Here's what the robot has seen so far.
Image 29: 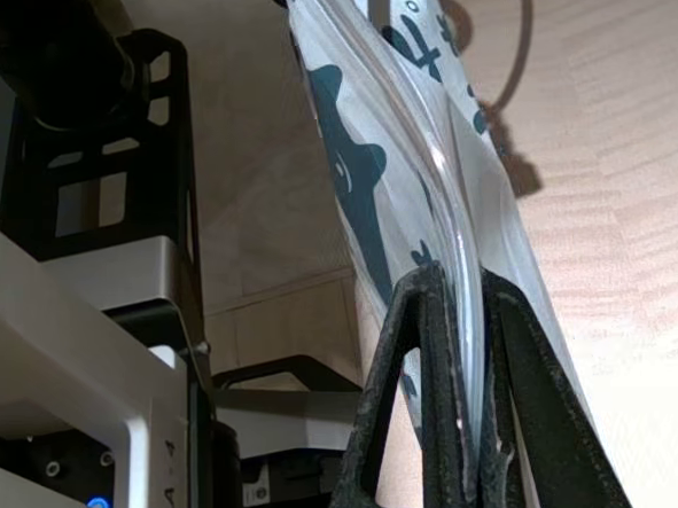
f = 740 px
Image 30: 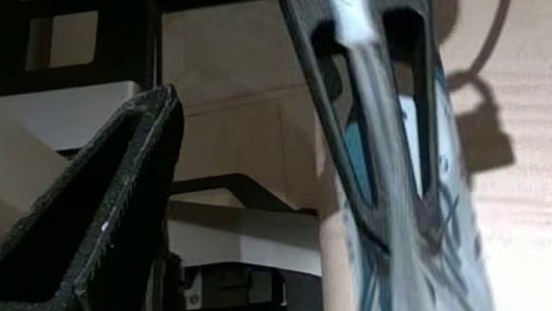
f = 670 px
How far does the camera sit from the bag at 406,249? approximately 14cm
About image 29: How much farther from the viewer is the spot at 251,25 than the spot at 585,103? approximately 141cm
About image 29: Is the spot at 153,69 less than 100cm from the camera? yes
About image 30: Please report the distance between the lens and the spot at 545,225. approximately 31cm
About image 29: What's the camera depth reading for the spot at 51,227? approximately 58cm
